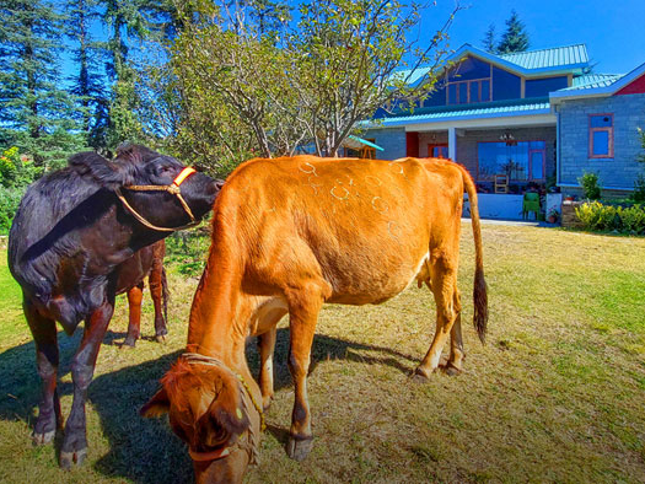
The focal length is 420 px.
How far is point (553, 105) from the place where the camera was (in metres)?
16.9

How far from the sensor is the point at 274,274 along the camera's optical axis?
114 inches

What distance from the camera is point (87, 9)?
26718 mm

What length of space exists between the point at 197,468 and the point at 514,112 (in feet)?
61.0

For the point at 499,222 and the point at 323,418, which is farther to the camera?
the point at 499,222

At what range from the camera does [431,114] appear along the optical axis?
2038 centimetres

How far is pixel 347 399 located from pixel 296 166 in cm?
209

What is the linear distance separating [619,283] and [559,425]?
16.3 ft

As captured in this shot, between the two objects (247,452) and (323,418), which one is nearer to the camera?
(247,452)

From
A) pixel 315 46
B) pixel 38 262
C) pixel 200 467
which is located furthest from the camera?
pixel 315 46

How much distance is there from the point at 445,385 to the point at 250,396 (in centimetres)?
235

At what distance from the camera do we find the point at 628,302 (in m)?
6.13

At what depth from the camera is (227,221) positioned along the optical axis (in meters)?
2.84

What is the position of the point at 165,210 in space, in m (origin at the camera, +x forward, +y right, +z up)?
(3.23, -1.22, 0.24)

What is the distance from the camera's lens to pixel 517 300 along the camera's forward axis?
252 inches

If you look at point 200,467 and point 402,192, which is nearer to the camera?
point 200,467

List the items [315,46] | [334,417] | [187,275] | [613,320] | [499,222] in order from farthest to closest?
[499,222] > [187,275] > [315,46] > [613,320] > [334,417]

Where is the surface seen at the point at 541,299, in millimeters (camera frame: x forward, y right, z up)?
(6422, 3256, -851)

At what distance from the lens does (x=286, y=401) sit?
3784 millimetres

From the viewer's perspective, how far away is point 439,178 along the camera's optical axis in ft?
13.8

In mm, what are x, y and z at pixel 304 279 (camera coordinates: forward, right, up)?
(3044, -135, -270)

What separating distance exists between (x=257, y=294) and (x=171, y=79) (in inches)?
398

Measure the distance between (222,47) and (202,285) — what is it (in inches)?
248
